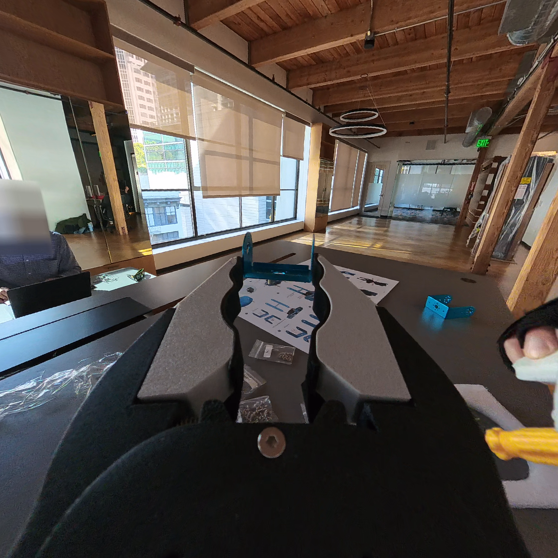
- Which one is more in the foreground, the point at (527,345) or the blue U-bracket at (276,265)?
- the blue U-bracket at (276,265)
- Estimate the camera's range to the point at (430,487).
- roughly 44 mm
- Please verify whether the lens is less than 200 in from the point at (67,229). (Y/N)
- Y
